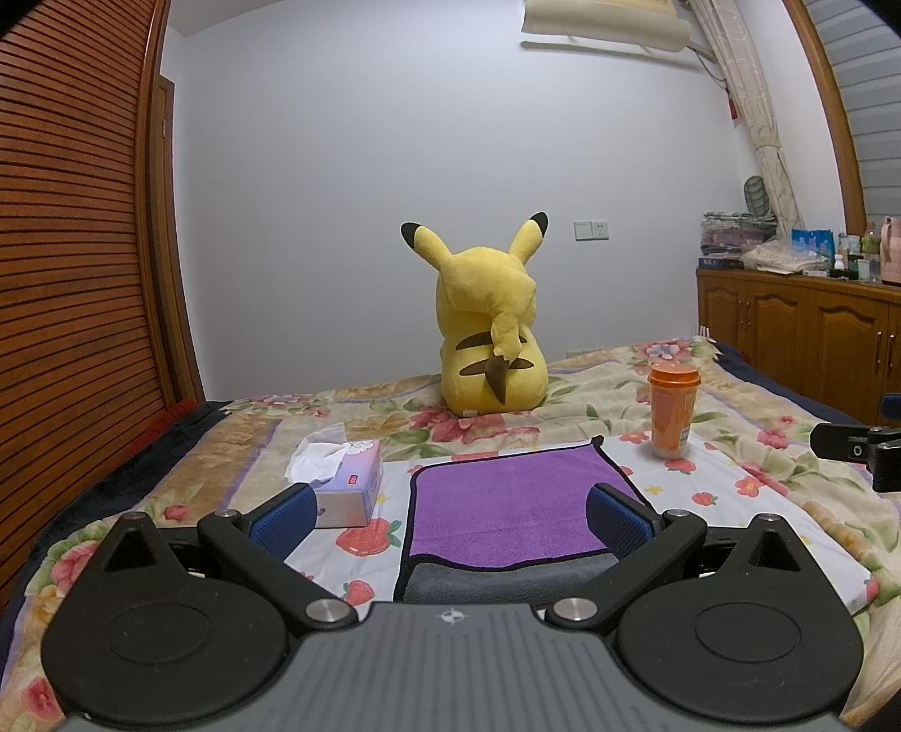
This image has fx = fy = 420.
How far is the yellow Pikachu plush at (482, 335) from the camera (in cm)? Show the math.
Actual size ≈ 35.2 cm
Edge pixels: (476, 247), (488, 412)
Size in the image = sqrt((488 - 476)^2 + (412 - 247)^2) = 165 px
Depth = focal length * actual size / size in the image = 420 * 35.2 / 165 = 89.6 cm
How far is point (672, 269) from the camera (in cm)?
184.3
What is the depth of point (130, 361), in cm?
71.2
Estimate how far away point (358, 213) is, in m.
1.700
